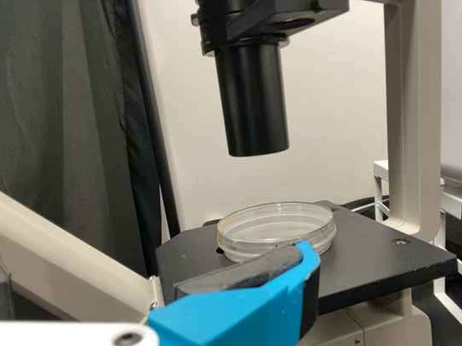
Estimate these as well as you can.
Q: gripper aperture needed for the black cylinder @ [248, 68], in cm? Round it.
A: 4
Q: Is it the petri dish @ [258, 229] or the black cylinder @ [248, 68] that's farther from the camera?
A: petri dish
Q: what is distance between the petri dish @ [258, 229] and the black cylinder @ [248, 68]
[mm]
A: 118
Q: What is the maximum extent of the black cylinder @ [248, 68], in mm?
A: 69
